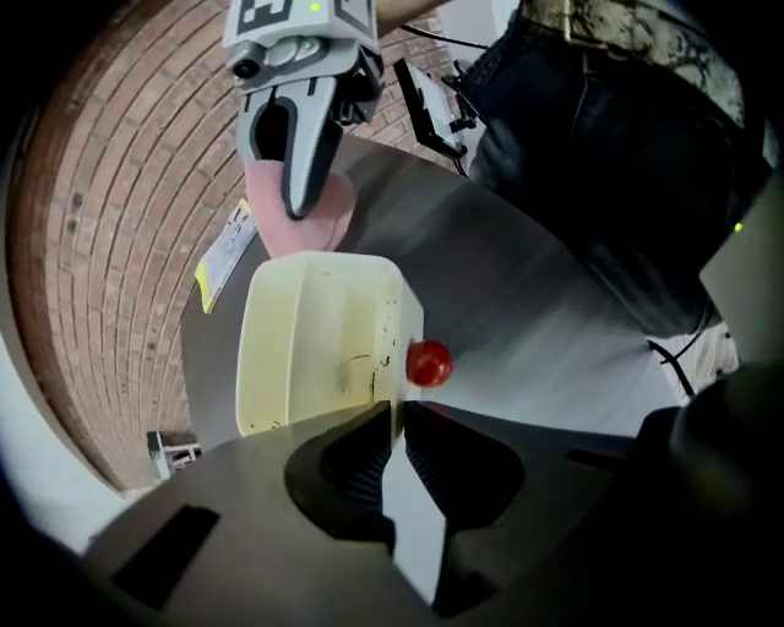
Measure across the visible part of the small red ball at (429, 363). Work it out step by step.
Real span ≈ 3.2 cm
Edges: (429, 341), (429, 387)
Span in pixels = 387 − 341 = 46 px
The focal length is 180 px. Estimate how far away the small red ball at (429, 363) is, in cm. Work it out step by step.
Depth = focal length × real span ÷ span in pixels = 180 × 3.2 ÷ 46 = 12.5 cm
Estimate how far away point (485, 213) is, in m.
0.18
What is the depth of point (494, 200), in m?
0.18
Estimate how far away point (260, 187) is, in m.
0.10
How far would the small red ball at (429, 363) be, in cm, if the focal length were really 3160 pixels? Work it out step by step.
Depth = focal length × real span ÷ span in pixels = 3160 × 3.2 ÷ 46 = 219.8 cm
